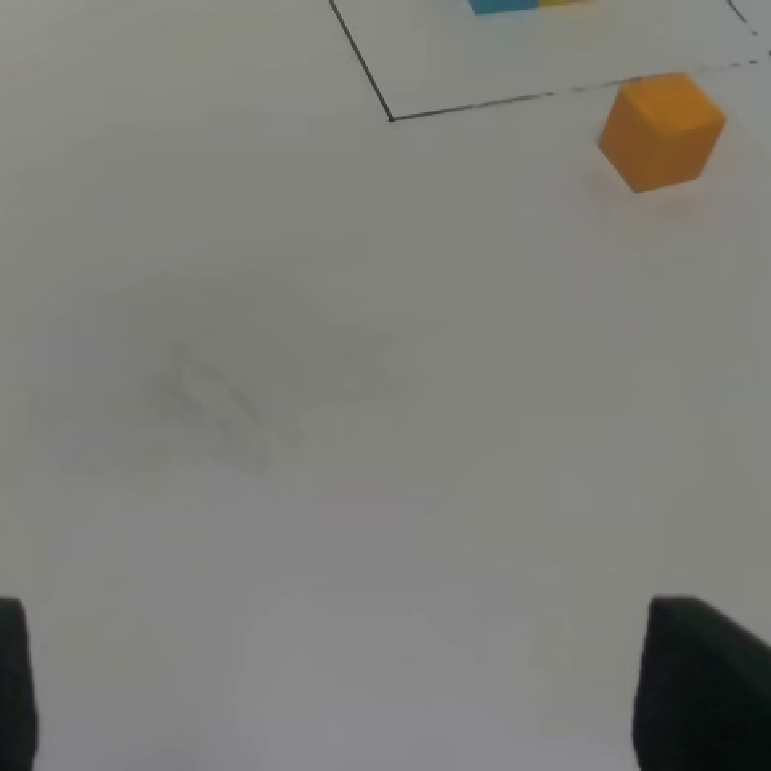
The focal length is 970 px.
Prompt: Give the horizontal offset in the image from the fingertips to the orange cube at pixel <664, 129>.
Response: 6.5 inches to the right.

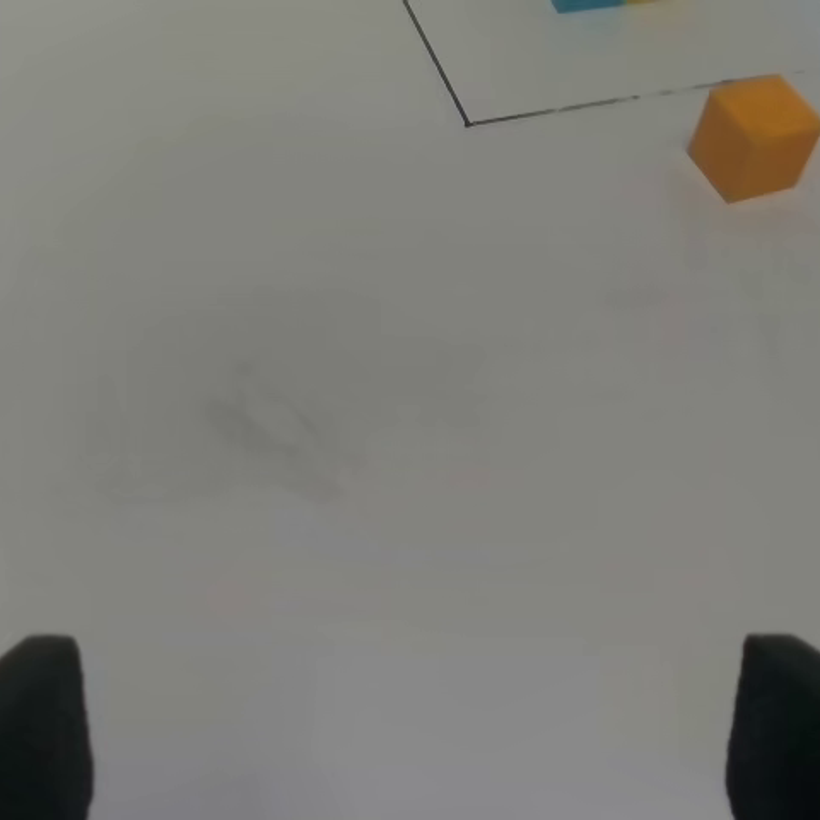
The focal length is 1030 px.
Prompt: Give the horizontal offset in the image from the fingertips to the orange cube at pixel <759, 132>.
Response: 6.5 inches to the right.

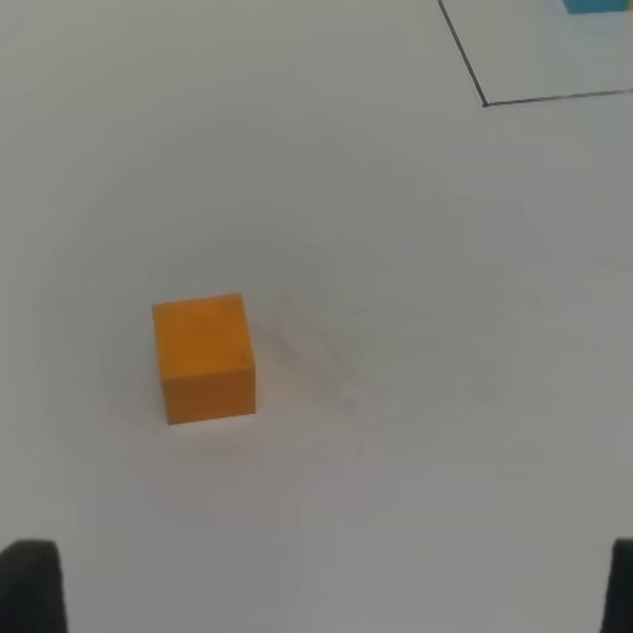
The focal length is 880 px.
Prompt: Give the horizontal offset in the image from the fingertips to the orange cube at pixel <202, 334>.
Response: 2.0 inches to the left.

